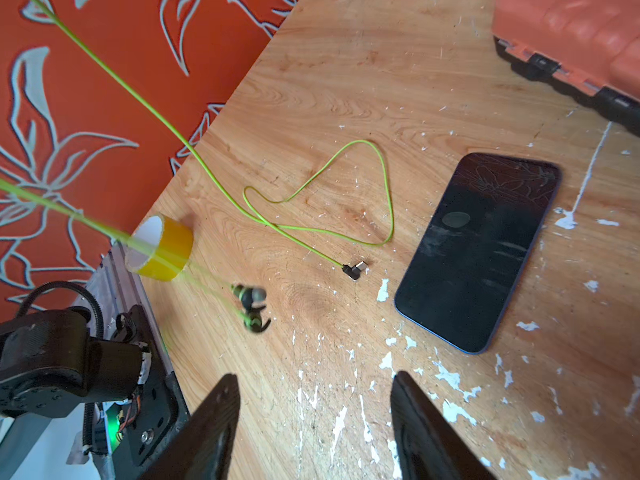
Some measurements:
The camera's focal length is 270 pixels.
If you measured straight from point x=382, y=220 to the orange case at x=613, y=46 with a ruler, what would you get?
0.184 m
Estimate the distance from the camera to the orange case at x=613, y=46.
0.168 m
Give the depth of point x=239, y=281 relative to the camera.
0.337 m
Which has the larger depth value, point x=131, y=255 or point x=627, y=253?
point x=131, y=255
